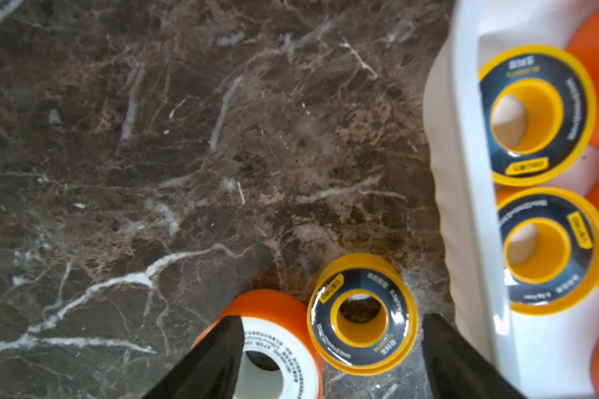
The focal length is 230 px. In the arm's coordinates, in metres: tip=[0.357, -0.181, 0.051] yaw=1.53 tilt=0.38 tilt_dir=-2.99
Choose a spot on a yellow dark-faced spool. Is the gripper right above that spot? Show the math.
Yellow dark-faced spool: pixel (362, 312)
Spot straight below the gripper: (334, 295)
Gap right in the picture ≈ 0.016 m
Gap up in the picture ≈ -0.018 m
Picture right, in the arm's axes = (cos(yaw), sin(yaw)) = (cos(1.53), sin(1.53)) = (0.041, 0.999)
Picture up, in the arm's axes = (-sin(yaw), cos(yaw)) = (-0.999, 0.041)
Move = gap right × picture right + gap up × picture up = 0.016 × (0.041, 0.999) + (-0.018) × (-0.999, 0.041) = (0.019, 0.015) m
New position = tip + move = (0.357, -0.181) + (0.019, 0.015) = (0.376, -0.166) m
Length of the move = √(0.019² + 0.015²) = 0.024 m
Lined up (within 0.02 m)? 0.024 ≥ 0.02, so no
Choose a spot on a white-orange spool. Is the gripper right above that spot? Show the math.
White-orange spool: pixel (275, 346)
Spot straight below the gripper: (334, 295)
Gap right in the picture ≈ -0.030 m
Gap up in the picture ≈ -0.024 m
Picture right, in the arm's axes = (cos(yaw), sin(yaw)) = (cos(1.53), sin(1.53)) = (0.041, 0.999)
Picture up, in the arm's axes = (-sin(yaw), cos(yaw)) = (-0.999, 0.041)
Move = gap right × picture right + gap up × picture up = -0.030 × (0.041, 0.999) + (-0.024) × (-0.999, 0.041) = (0.023, -0.031) m
New position = tip + move = (0.357, -0.181) + (0.023, -0.031) = (0.380, -0.212) m
Length of the move = √(0.023² + (-0.031)²) = 0.039 m
Lined up (within 0.02 m)? 0.039 ≥ 0.02, so no
